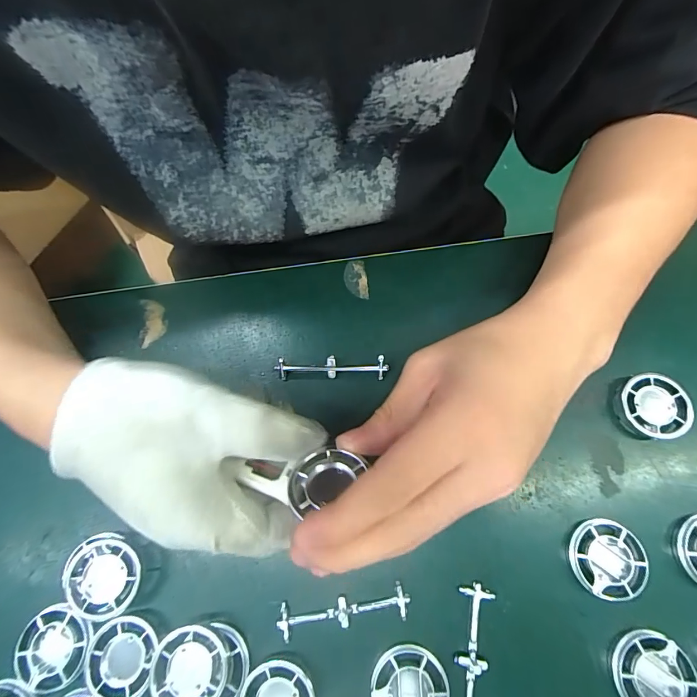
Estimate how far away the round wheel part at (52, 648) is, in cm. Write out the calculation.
Opposite edges: (81, 617), (24, 683)
Real size ≈ 4.6 cm
Size in the image = sqrt((81 - 24)^2 + (683 - 617)^2) = 87 px
Focal length ≈ 400 px
Distance from the camera = focal length * real size / size in the image = 400 * 4.6 / 87 = 21.1 cm
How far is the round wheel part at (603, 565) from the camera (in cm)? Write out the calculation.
Opposite edges: (608, 519), (608, 601)
Real size ≈ 4.6 cm
Size in the image = 601 - 519 = 82 px
Distance from the camera = focal length * real size / size in the image = 400 * 4.6 / 82 = 22.4 cm
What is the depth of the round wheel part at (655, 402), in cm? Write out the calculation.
Opposite edges: (616, 412), (694, 412)
Real size ≈ 4.8 cm
Size in the image = 694 - 616 = 78 px
Distance from the camera = focal length * real size / size in the image = 400 * 4.8 / 78 = 24.6 cm
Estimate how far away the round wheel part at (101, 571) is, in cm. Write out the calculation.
Opposite edges: (101, 533), (101, 621)
Real size ≈ 4.8 cm
Size in the image = 621 - 533 = 88 px
Distance from the camera = focal length * real size / size in the image = 400 * 4.8 / 88 = 21.8 cm
